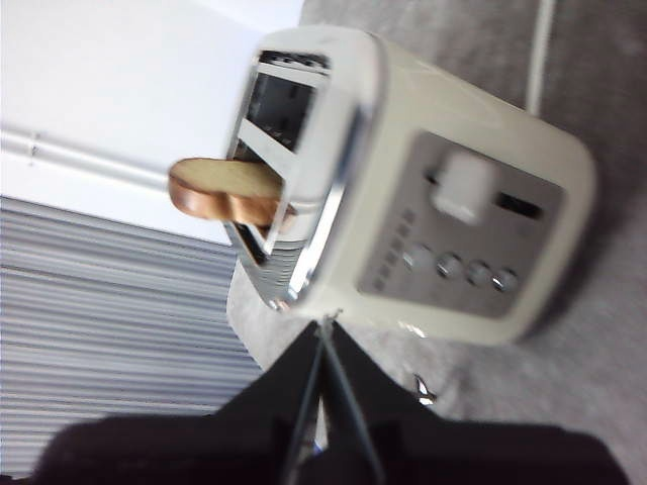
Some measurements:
Operator: position of the toaster wrt camera, x right, y down, z forward, units m?
Robot: [0.049, -0.014, 0.221]
Operator: Give me the signed offset of the bread from the camera along each of the axes x right, y down, z forward, in m.
Robot: [-0.058, -0.031, 0.280]
